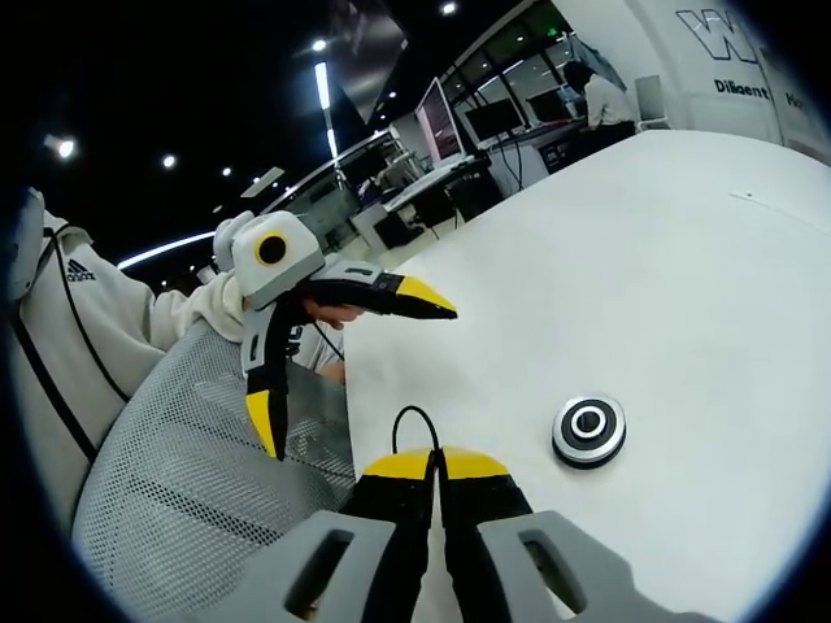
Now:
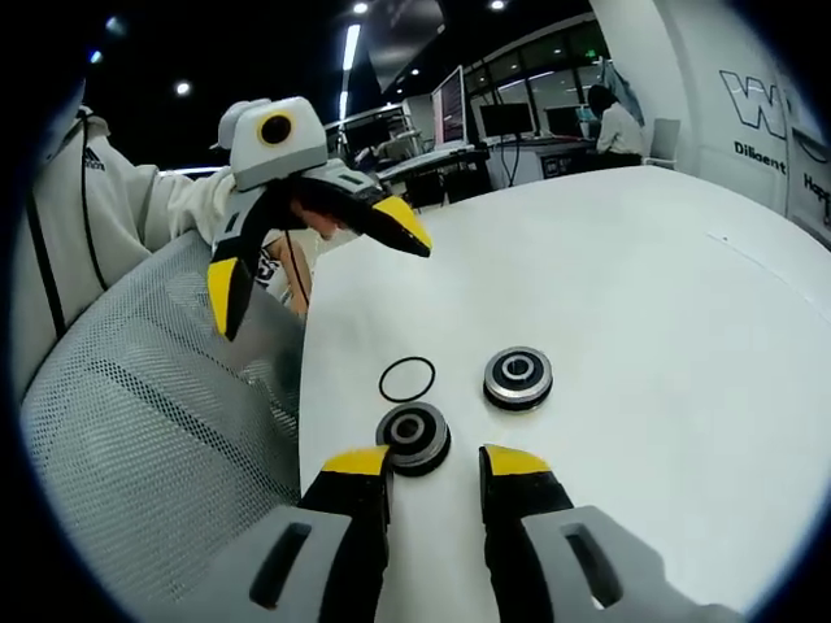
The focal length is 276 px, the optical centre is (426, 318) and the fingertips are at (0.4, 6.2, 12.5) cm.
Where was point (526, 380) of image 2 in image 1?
[600, 436]
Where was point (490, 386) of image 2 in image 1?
[560, 447]
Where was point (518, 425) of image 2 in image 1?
[595, 480]
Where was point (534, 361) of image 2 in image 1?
[604, 410]
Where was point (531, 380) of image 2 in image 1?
[605, 435]
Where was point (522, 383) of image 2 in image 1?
[596, 440]
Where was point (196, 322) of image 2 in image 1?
[228, 408]
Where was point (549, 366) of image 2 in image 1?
[622, 411]
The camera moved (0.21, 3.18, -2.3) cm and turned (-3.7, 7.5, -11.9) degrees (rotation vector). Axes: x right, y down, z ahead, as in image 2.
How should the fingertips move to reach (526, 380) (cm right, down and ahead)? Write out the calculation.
Same point in image 1: (600, 436)
Lens distortion: too large to triangulate
Depth ≈ 14.7 cm
Right of the camera ≈ 5.7 cm
Down from the camera ≈ 3.5 cm
From the fingertips = (right, down, depth) - fingertips = (5.7, 3.5, 14.7) - (0.4, 6.2, 12.5) = (5.3, -2.7, 2.2) cm
If I closed now, would that point be between the fingertips? no
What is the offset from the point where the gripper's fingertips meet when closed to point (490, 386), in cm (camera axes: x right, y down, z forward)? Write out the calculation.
Same point in image 1: (560, 447)
Lens distortion: too large to triangulate
Depth ≈ 15.4 cm
Right of the camera ≈ 3.7 cm
Down from the camera ≈ 3.9 cm
From the fingertips = (right, down, depth) - fingertips = (3.7, 3.9, 15.4) - (0.4, 6.2, 12.5) = (3.3, -2.3, 2.9) cm
If I closed now, would that point be between the fingertips? no
